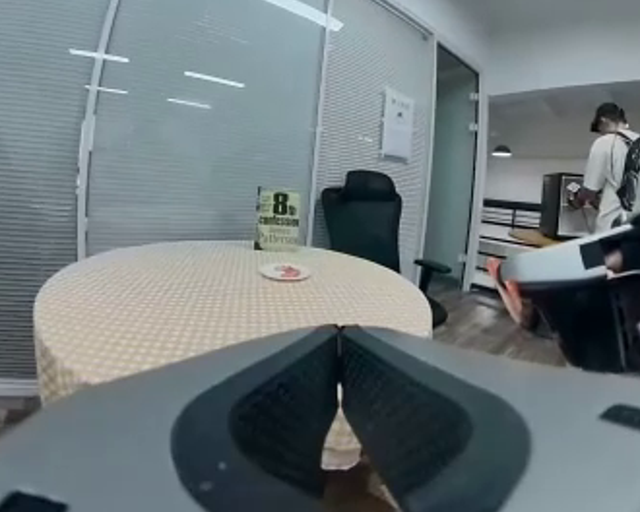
**camera distance: point x=466, y=272 less than point x=125, y=152?**
no

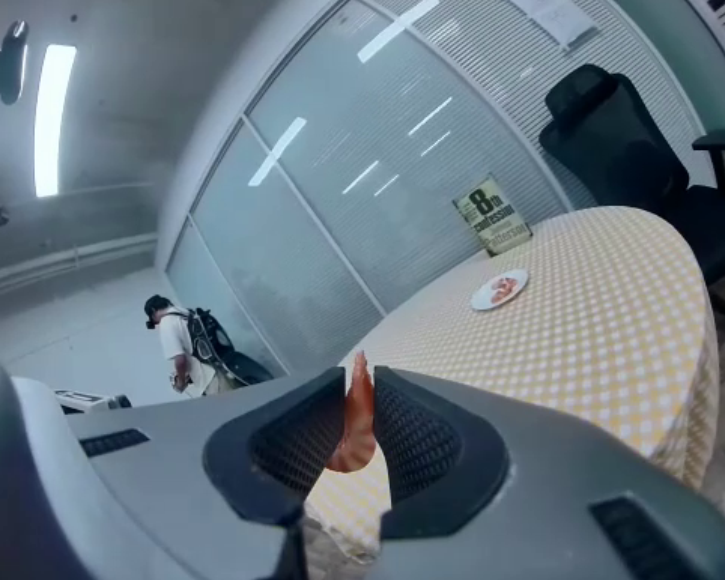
**camera distance: point x=555, y=179 less than point x=378, y=301?**
yes

